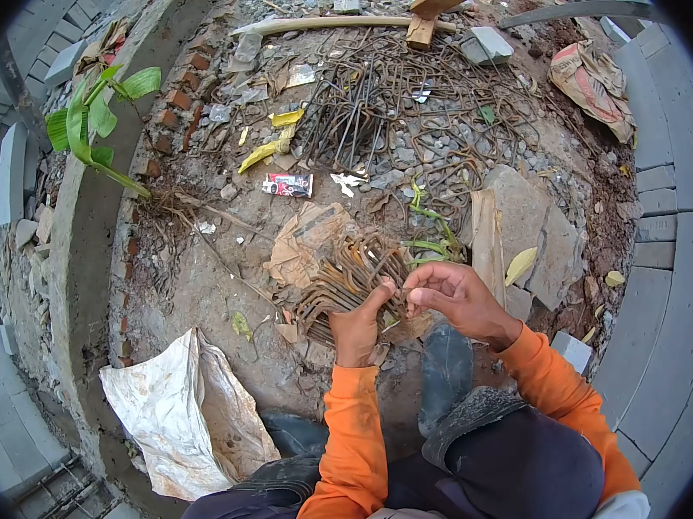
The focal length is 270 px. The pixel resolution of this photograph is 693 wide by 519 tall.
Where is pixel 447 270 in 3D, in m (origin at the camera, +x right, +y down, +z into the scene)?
(0.120, 0.013, 0.302)

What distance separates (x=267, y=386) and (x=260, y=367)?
0.158 feet

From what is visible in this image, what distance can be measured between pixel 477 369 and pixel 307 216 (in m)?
0.516

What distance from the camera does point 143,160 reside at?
1.633 feet

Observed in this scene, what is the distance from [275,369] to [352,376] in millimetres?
305

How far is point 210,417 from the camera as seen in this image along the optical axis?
1.673 ft

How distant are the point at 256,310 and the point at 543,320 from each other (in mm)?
742

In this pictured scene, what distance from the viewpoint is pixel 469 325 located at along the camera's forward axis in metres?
0.274

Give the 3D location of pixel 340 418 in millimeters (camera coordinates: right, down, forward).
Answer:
(-7, 210, 308)

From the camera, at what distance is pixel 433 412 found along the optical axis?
43.9 centimetres

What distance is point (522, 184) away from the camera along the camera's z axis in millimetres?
453

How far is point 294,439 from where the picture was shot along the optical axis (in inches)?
18.83

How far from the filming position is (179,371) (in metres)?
0.469

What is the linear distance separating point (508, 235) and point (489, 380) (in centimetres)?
33.9

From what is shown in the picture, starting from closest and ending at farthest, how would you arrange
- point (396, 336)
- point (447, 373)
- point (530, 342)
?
point (530, 342)
point (447, 373)
point (396, 336)

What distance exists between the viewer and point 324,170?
0.558 meters

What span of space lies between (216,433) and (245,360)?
9.25 inches

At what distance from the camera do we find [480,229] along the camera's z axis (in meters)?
0.458

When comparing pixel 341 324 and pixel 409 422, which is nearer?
pixel 341 324

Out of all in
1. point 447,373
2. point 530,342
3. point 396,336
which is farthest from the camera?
point 396,336

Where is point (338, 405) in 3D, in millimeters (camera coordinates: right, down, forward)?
(-10, 194, 316)

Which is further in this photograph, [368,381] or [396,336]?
[396,336]

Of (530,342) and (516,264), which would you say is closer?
(530,342)
